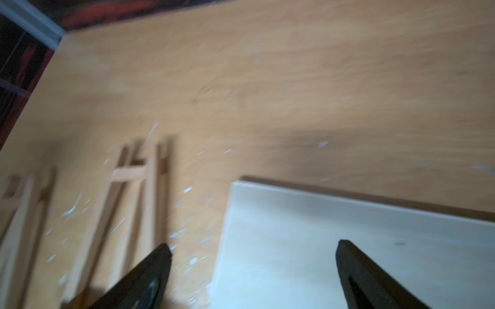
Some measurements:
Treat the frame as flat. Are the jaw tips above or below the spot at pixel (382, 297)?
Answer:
The jaw tips appear above the spot at pixel (382, 297) in the frame.
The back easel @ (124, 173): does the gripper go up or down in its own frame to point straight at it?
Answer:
Shift down.
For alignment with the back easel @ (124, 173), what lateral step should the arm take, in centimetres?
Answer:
Close to 22.0 cm left.
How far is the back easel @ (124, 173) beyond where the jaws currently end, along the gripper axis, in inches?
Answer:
7.6 in forward.
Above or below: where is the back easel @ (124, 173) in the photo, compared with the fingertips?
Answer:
In the photo, the back easel @ (124, 173) is above the fingertips.
